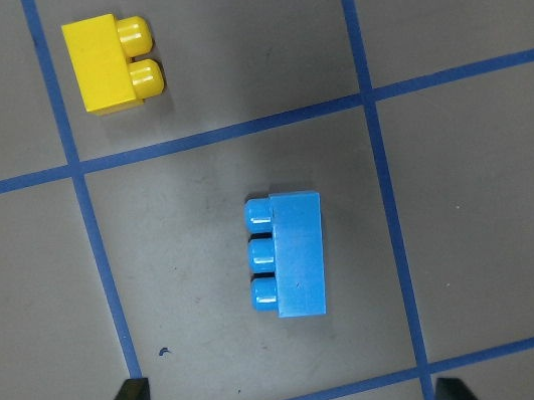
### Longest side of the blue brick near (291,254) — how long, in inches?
Around 4 inches long.

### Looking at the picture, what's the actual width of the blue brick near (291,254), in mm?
Around 57 millimetres, I'd say.

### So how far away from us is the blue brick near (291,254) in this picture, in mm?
It's roughly 356 millimetres from the lens.

